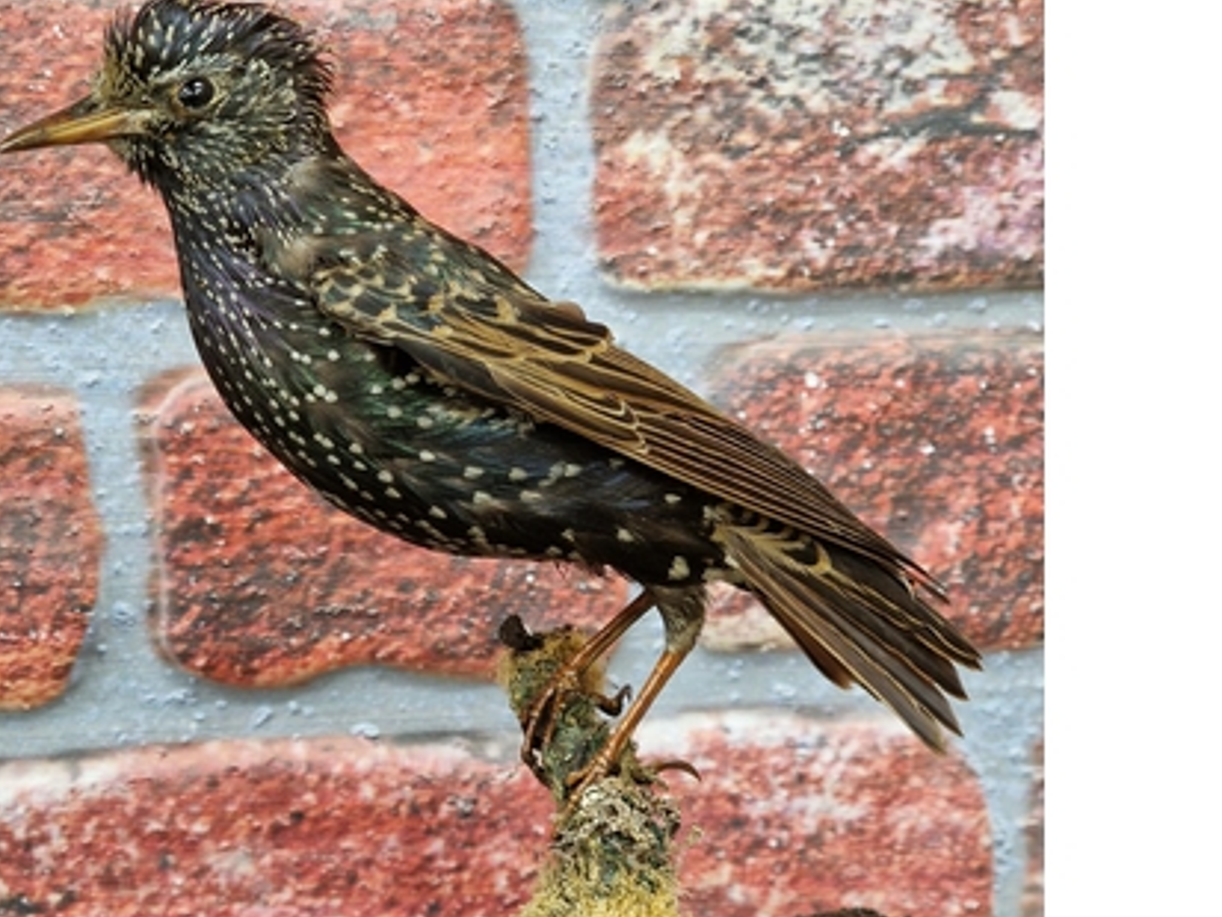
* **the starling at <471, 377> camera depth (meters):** 0.604
